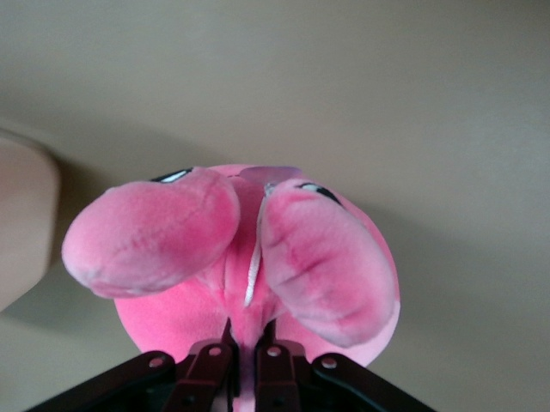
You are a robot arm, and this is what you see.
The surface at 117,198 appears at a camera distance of 109 mm.
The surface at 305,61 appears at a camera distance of 349 mm.
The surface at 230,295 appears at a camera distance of 134 mm.
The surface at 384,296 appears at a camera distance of 101 mm.
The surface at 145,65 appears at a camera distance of 359 mm.
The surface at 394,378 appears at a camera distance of 446 mm.
